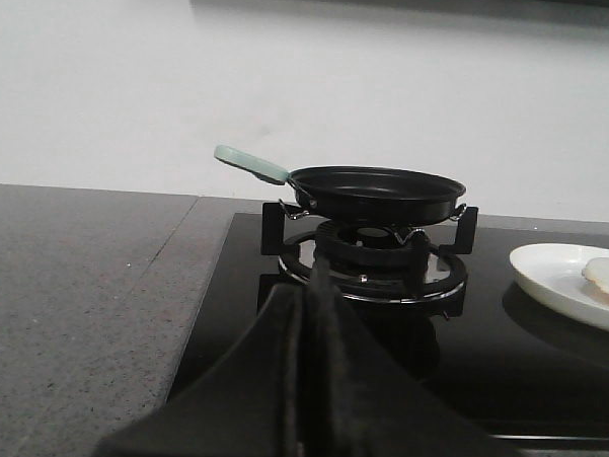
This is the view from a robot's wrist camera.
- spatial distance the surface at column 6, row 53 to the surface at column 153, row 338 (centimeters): 54.4
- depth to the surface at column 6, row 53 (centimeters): 67.2
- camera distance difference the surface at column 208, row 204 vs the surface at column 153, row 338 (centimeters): 36.1
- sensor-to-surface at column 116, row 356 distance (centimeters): 31.8
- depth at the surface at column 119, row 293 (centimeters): 40.5
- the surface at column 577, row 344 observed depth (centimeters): 36.7
